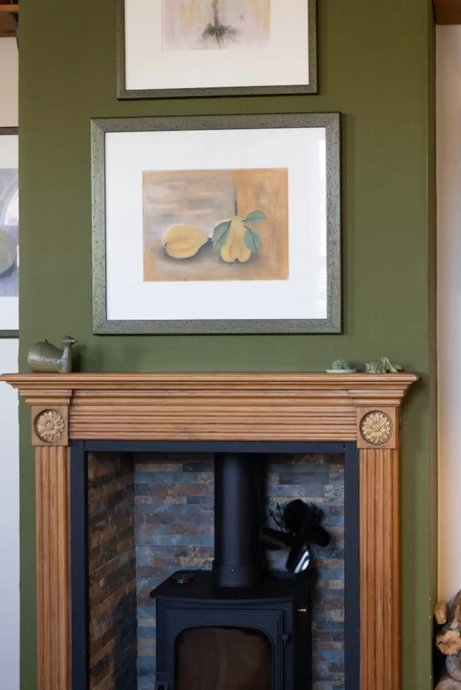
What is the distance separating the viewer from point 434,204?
11.7 ft

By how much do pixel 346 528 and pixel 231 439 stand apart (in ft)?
1.31

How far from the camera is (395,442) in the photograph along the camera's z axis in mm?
3053

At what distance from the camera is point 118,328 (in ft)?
10.5

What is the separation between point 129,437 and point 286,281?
62 cm

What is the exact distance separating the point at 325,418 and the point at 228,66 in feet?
3.37

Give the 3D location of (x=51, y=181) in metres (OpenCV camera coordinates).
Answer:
(-0.52, -0.47, 3.23)

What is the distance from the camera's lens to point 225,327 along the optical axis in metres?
3.17

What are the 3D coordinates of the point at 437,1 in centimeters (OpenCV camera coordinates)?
(63, -105, 341)

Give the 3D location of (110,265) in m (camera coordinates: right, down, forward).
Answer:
(-0.34, -0.23, 3.22)

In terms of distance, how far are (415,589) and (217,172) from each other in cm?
130

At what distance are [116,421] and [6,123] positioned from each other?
1218 mm

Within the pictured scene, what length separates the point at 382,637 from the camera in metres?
3.08

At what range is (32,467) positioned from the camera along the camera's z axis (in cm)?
326

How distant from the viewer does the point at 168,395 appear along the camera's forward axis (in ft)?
10.3

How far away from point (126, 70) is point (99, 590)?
1.52 metres

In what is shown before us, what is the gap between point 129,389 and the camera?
312cm

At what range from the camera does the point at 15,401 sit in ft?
12.5
